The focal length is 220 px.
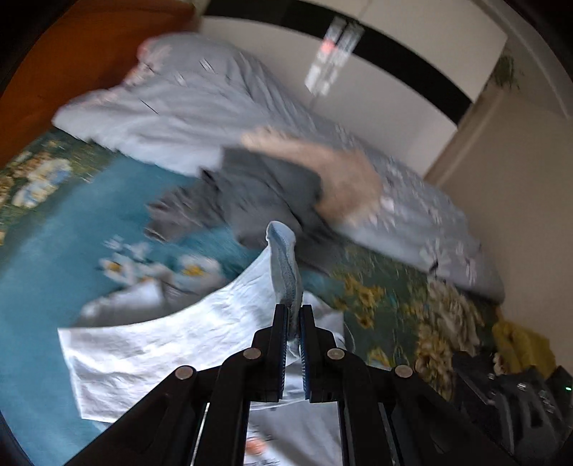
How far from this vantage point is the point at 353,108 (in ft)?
3.929

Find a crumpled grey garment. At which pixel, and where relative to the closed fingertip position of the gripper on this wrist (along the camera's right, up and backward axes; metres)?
(258,193), offset (-0.049, 0.127, -0.209)

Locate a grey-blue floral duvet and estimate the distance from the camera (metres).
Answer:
[201, 104], 0.491 metres

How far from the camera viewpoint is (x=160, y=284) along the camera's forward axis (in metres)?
0.256

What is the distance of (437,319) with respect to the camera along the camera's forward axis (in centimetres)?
40.1

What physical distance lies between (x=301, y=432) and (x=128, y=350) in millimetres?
214

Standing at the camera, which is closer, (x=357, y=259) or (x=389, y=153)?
(x=357, y=259)

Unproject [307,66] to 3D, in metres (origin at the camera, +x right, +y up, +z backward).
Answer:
(0.118, 1.186, -1.033)

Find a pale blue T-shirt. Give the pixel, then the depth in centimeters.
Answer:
(172, 344), 20.3 centimeters

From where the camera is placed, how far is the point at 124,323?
200 millimetres

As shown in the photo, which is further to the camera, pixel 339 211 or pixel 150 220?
pixel 339 211

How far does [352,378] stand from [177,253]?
0.299 meters

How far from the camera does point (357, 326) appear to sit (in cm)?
32.6

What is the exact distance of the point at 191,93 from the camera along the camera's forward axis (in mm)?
497

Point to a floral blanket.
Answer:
[53,251]

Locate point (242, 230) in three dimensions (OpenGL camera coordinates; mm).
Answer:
(-74, 34, -342)

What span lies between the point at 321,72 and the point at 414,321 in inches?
57.32

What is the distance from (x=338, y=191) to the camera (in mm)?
448

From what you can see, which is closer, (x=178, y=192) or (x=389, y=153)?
(x=178, y=192)

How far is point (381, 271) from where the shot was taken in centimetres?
43.2

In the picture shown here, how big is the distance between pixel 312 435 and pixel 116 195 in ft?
1.598
